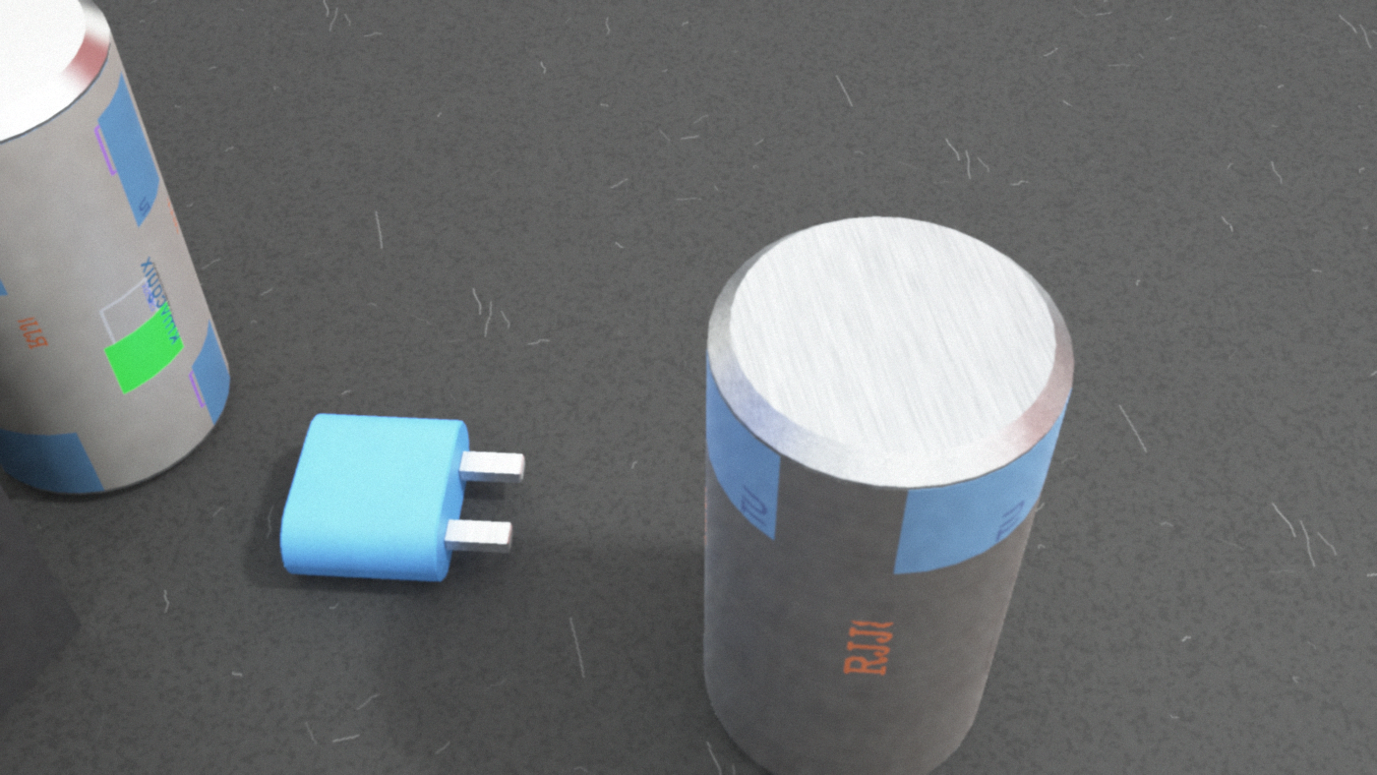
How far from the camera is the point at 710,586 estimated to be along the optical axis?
12.36 inches

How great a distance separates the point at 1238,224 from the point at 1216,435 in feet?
0.291

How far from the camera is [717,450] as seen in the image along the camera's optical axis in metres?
0.275

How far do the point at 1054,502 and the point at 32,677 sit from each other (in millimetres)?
259

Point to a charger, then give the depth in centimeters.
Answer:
(388, 499), 36.6 centimeters

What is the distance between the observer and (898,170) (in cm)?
47.9

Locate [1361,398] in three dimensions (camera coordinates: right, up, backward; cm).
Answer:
(18.8, -0.3, -41.5)

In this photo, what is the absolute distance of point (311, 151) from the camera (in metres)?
0.486

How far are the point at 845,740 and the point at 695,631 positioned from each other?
0.204 ft

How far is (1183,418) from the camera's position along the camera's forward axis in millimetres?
410

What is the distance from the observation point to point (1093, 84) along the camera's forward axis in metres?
0.509

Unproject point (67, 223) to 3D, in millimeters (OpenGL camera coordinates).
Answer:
(-138, 36, -329)

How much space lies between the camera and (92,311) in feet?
1.141

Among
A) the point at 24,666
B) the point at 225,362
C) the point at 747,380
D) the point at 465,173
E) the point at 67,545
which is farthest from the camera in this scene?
the point at 465,173

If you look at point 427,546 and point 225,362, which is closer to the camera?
point 427,546

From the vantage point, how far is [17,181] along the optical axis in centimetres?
31.5

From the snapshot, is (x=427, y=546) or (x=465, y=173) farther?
(x=465, y=173)

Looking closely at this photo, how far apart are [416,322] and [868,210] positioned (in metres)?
0.144
